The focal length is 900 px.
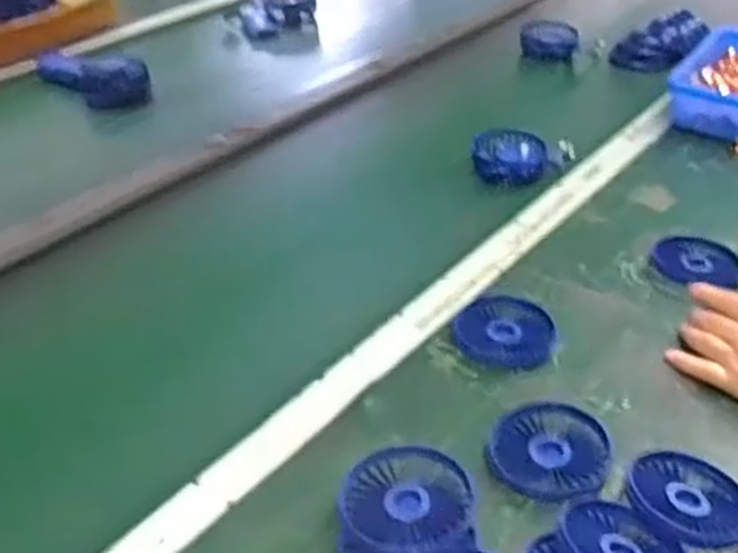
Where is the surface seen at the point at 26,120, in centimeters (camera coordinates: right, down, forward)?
(-42.8, -19.7, 117.1)

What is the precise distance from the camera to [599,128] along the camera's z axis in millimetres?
1316

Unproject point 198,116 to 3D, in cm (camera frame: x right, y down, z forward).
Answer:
(-22.6, -21.5, 122.5)

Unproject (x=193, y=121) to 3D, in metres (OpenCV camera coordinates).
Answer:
(-0.231, -0.206, 1.216)

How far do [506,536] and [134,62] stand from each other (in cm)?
82.9

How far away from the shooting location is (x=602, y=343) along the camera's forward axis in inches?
29.50

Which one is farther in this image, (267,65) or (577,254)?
(267,65)

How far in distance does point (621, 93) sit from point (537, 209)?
46.1 cm

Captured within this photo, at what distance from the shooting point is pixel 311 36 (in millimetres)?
1442

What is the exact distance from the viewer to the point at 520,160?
3.334 feet

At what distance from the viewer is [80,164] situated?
3.674 ft

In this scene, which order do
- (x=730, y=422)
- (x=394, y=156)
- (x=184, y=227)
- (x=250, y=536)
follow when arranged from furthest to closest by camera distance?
1. (x=394, y=156)
2. (x=184, y=227)
3. (x=730, y=422)
4. (x=250, y=536)

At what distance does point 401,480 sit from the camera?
1.991 feet

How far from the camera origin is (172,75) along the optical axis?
1.30m

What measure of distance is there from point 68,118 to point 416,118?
45.0 centimetres

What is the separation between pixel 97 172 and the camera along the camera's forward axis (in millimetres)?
1115

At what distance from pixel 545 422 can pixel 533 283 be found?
196 millimetres

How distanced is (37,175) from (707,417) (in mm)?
794

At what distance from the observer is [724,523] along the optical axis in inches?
23.51

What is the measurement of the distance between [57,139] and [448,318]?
2.041 feet

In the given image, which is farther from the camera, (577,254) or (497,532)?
(577,254)

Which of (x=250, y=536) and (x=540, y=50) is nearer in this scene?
(x=250, y=536)

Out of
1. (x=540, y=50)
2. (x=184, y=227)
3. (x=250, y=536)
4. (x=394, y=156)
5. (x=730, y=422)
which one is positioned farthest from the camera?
(x=540, y=50)
